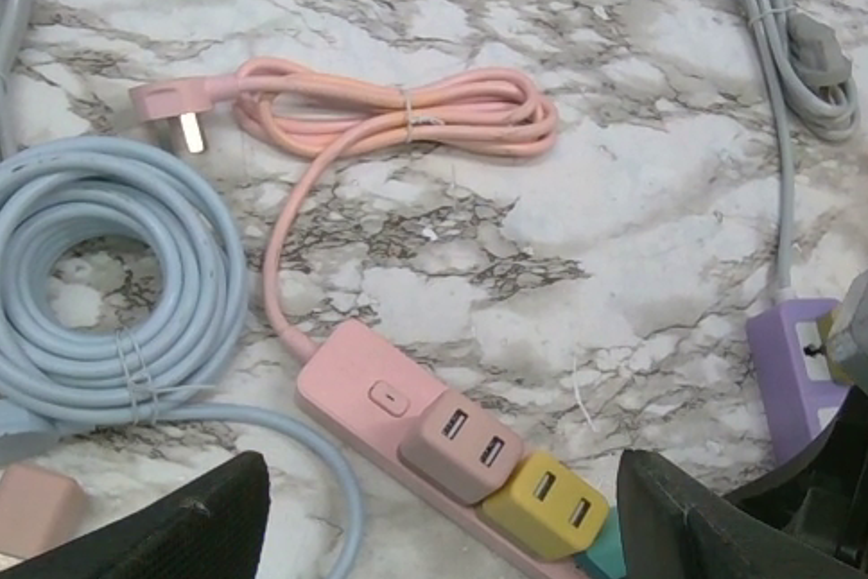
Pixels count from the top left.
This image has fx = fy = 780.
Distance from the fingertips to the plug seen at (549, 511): 16.4 cm.
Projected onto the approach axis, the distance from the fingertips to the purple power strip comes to 17.3 cm.
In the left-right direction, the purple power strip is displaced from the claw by 18.3 cm to the right.
